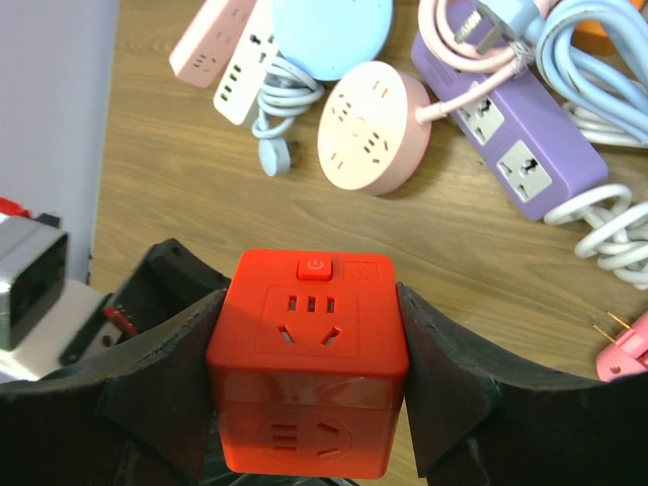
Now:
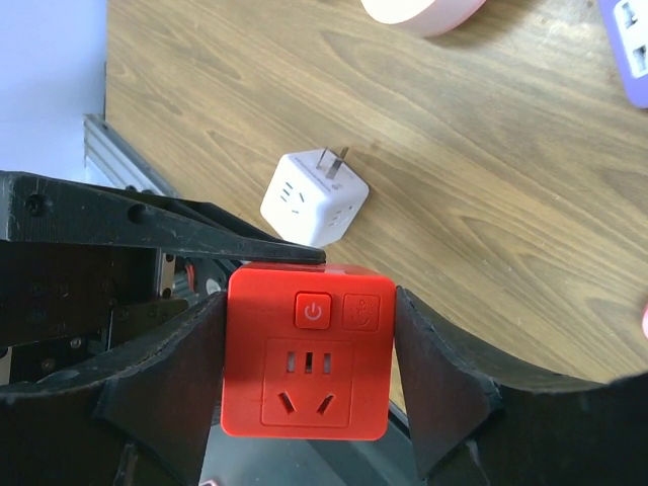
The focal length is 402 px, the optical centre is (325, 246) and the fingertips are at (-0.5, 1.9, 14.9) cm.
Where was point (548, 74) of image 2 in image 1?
[469, 208]
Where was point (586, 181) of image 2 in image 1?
[519, 275]
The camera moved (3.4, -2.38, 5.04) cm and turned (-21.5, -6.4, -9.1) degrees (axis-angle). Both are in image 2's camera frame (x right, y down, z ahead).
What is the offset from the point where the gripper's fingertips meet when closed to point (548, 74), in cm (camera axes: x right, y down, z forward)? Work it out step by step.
Match in image 1: (469, 208)
Lens distortion: small, but the shift is too small to rely on once the turn is undone
Depth ≈ 22.1 cm
Right of the camera ≈ 12.4 cm
Down from the camera ≈ -9.6 cm
Offset = (right, down, depth) - fingertips = (12.4, -9.6, 22.1) - (-0.5, 1.9, 14.9) = (12.9, -11.5, 7.2) cm
Would closing now pinch that exact spot? no
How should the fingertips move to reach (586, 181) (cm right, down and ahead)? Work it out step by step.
Match in image 1: (519, 275)
Lens distortion: small, but the shift is too small to rely on once the turn is undone
Depth ≈ 22.2 cm
Right of the camera ≈ 14.6 cm
Down from the camera ≈ -3.6 cm
Offset = (right, down, depth) - fingertips = (14.6, -3.6, 22.2) - (-0.5, 1.9, 14.9) = (15.1, -5.5, 7.3) cm
Would closing now pinch that exact spot? no
